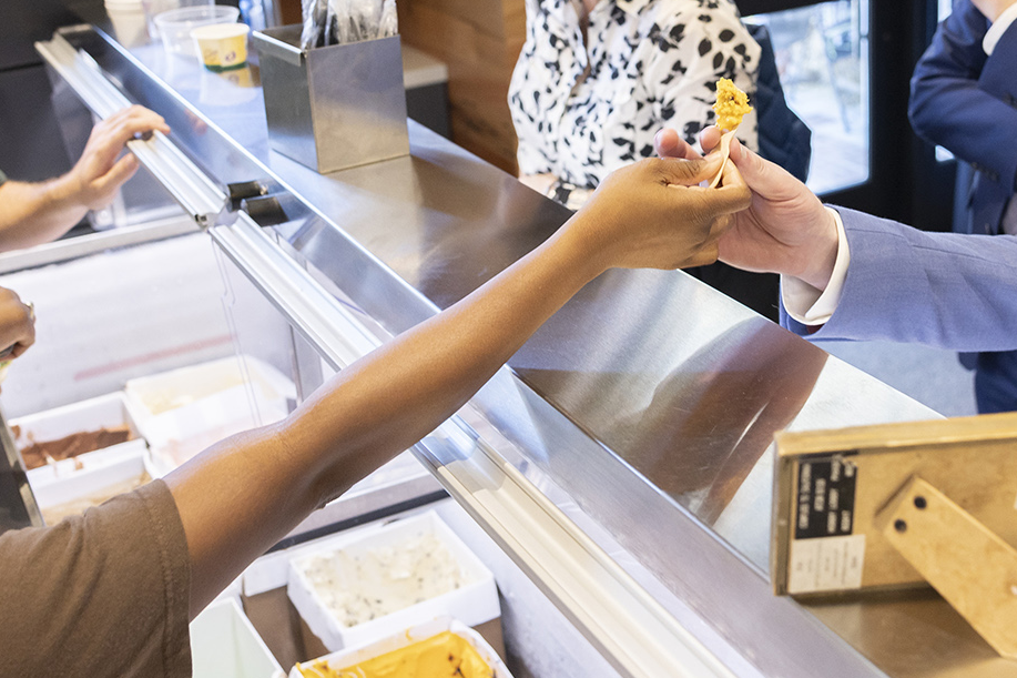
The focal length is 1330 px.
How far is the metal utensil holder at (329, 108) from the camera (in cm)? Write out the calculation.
Edge pixels: (263, 100), (406, 100)
Real size ≈ 19.3 cm
Apparent size = 406 - 263 = 143 px
Depth = focal length × real size / apparent size = 1330 × 19.3 / 143 = 179.5 cm
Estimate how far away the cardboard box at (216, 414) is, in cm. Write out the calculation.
Edge pixels: (137, 434), (275, 369)
Real size ≈ 27.9 cm
Apparent size = √((275 - 137)² + (434 - 369)²) = 153 px
Depth = focal length × real size / apparent size = 1330 × 27.9 / 153 = 242.5 cm
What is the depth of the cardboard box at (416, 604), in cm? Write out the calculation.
Edge pixels: (292, 602), (487, 568)
Real size ≈ 27.1 cm
Apparent size = √((487 - 292)² + (602 - 568)²) = 198 px
Depth = focal length × real size / apparent size = 1330 × 27.1 / 198 = 182.0 cm
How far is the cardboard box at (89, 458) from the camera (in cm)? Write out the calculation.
Edge pixels: (26, 476), (135, 431)
Real size ≈ 19.9 cm
Apparent size = √((135 - 26)² + (476 - 431)²) = 118 px
Depth = focal length × real size / apparent size = 1330 × 19.9 / 118 = 224.3 cm
